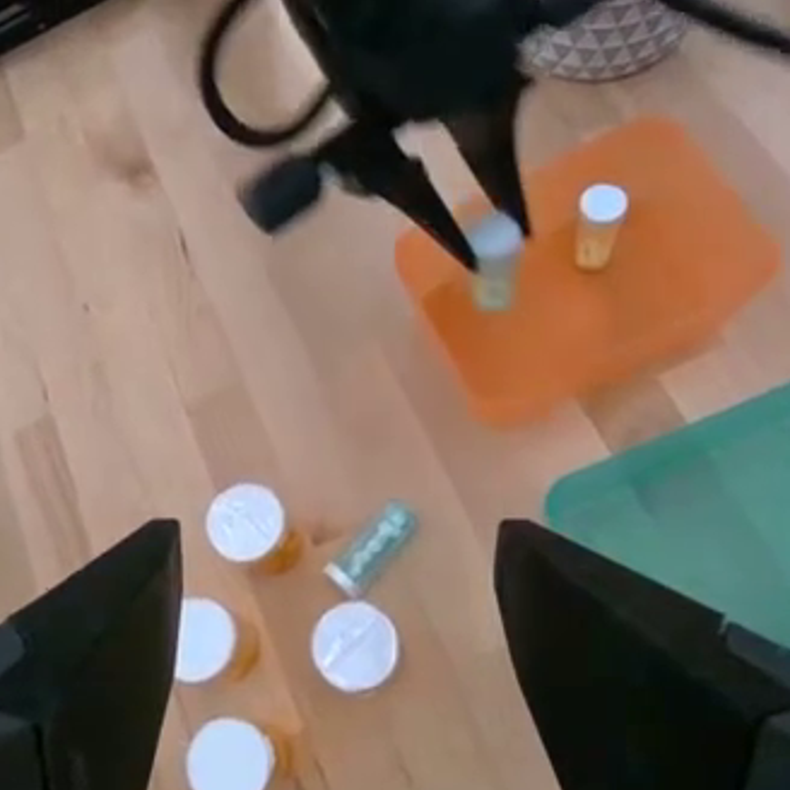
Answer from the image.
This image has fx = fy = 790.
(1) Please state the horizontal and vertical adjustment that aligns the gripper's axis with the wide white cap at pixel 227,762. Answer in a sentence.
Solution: Relative to where the gripper currently aims, the wide white cap at pixel 227,762 lies 1 in to the left and 10 in down.
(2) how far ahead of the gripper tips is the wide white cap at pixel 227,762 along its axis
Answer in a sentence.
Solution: Only counting the approach direction, the wide white cap at pixel 227,762 is forward of the fingertip plane by 9 in.
